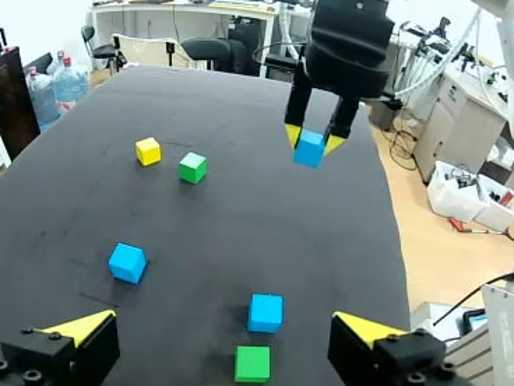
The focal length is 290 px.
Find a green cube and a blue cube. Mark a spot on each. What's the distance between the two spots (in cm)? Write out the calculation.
Green cube: at (252, 362), depth ≈ 23.9 cm
Blue cube: at (266, 312), depth ≈ 27.5 cm
Difference across the image ≈ 4.0 cm
Depth difference = 27.5 - 23.9 = 3.6 cm
Straight-line distance = √(difference across the image² + depth difference²) = √(4.0² + 3.6²) = 5.4 cm
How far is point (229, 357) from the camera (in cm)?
26.9
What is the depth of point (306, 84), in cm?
25.9
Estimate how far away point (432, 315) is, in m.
0.705
